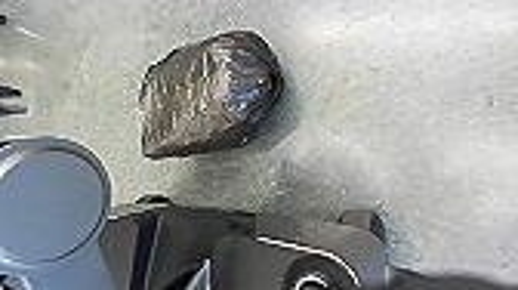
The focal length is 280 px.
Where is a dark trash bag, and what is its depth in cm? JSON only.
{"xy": [214, 87], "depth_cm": 56.1}
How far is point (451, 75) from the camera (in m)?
0.53
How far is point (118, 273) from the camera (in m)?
0.55
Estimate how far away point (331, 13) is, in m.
0.65
